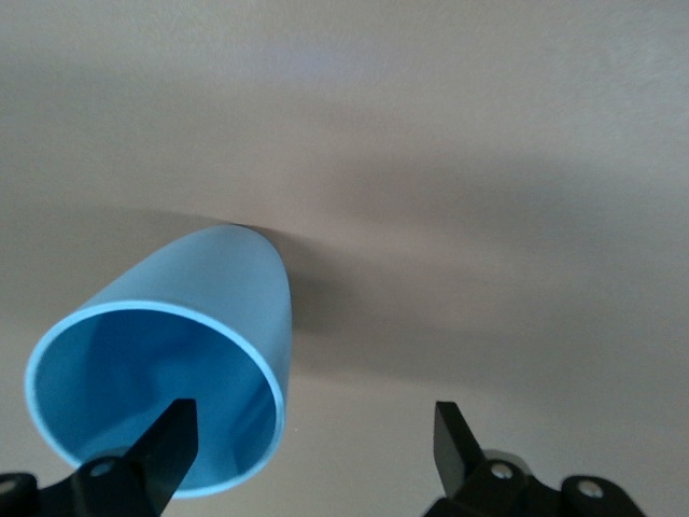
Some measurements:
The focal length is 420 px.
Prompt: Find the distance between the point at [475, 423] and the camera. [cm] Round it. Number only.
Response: 26

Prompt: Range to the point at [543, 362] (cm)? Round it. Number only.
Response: 24

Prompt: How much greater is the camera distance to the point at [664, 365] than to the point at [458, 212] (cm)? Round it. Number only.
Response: 3

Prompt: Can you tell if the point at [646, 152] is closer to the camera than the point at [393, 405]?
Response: yes

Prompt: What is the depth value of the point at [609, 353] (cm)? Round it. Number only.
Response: 24

